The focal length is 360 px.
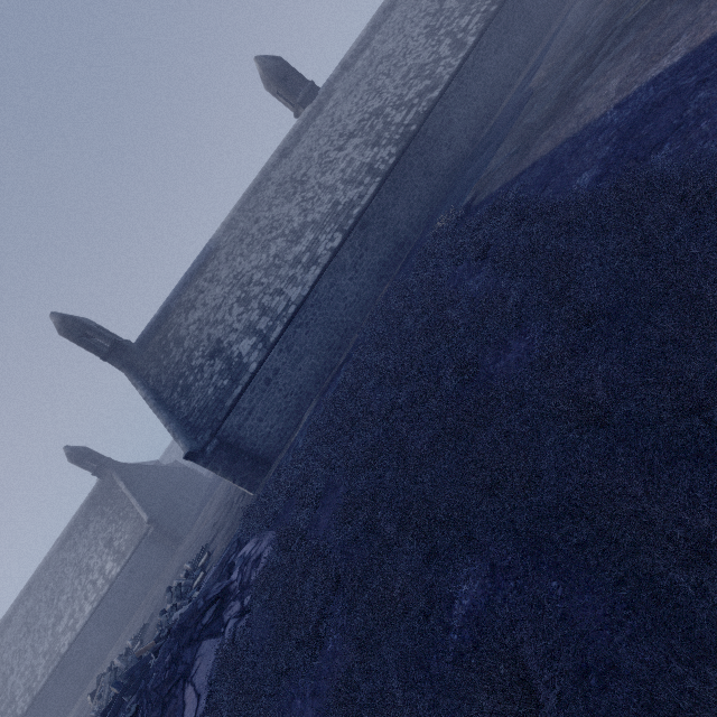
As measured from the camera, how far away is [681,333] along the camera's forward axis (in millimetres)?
2709

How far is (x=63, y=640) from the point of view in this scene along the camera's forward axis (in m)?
28.2

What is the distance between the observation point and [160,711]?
798 cm

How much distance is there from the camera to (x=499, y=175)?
1112cm

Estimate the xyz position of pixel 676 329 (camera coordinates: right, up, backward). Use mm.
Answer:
(2405, 216, -2715)

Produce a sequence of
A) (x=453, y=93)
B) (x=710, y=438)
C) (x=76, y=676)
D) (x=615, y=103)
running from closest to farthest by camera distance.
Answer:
(x=710, y=438) < (x=615, y=103) < (x=453, y=93) < (x=76, y=676)

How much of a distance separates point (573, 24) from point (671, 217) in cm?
1736

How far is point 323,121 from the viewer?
2120 cm

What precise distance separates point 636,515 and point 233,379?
15.2 metres

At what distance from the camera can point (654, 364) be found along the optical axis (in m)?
2.79

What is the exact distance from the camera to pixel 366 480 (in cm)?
595

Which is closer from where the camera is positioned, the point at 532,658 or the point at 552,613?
the point at 532,658

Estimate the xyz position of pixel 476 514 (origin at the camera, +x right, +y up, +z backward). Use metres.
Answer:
(1.19, -1.58, -3.62)

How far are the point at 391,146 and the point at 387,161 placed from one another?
1009mm

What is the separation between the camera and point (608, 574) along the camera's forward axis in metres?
2.30

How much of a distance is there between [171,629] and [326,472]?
7306 mm

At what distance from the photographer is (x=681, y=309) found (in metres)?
2.94

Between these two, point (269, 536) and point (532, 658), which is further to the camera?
point (269, 536)

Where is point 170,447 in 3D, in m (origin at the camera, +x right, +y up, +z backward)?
(-40.50, -19.22, -77.38)

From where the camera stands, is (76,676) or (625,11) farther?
(76,676)

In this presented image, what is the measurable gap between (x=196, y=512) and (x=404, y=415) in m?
34.6

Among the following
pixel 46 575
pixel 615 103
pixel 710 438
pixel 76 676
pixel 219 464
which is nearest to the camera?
pixel 710 438

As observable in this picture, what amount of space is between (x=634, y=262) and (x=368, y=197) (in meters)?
14.5
